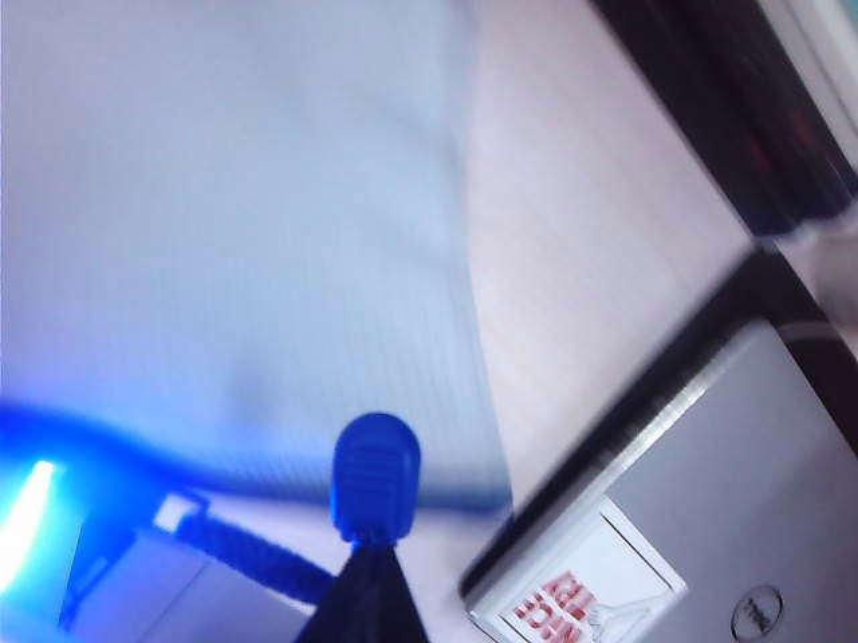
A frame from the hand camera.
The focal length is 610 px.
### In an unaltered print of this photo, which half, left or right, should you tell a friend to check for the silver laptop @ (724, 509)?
Right.

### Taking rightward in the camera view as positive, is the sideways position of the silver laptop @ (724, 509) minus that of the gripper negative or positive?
Positive.

